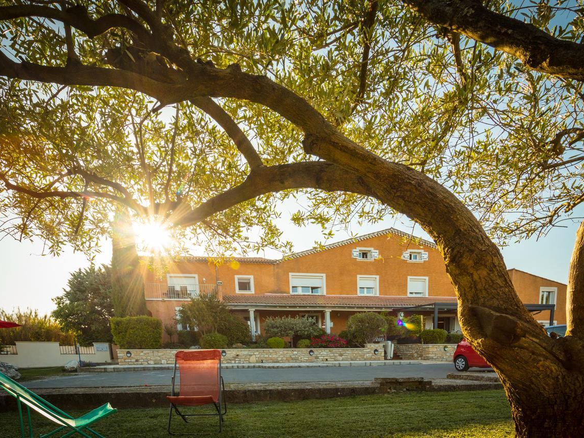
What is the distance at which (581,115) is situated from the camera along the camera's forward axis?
516 cm

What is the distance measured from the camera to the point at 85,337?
2261 centimetres

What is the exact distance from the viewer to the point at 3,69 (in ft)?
11.1

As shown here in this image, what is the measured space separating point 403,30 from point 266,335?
1812 cm

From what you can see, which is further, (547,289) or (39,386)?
(547,289)

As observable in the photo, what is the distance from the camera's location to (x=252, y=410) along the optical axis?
570cm

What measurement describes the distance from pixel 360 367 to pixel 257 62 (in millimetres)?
14451

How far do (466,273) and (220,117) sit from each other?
2.71m

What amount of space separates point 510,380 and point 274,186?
2.43 m

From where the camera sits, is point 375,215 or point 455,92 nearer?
point 455,92

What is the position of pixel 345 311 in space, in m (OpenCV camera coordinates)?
(3.58, 6.19, 25.80)

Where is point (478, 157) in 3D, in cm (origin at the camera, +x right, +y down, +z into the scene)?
(271, -89, 558)

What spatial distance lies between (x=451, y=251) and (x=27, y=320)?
25280 mm

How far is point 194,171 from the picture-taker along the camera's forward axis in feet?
20.8

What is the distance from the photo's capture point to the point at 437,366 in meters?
15.6

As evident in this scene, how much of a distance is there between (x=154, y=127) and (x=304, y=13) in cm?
337

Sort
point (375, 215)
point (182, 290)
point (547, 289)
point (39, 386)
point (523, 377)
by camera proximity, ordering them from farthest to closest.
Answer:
point (547, 289)
point (182, 290)
point (39, 386)
point (375, 215)
point (523, 377)

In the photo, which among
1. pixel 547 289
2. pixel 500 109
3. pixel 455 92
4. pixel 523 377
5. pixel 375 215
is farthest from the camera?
pixel 547 289

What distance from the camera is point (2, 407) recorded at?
5.73 metres

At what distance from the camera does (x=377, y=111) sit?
202 inches

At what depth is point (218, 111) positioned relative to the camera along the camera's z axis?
3929 mm

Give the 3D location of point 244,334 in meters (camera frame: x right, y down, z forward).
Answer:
(-2.35, 5.68, 18.96)

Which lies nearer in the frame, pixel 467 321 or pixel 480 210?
pixel 467 321
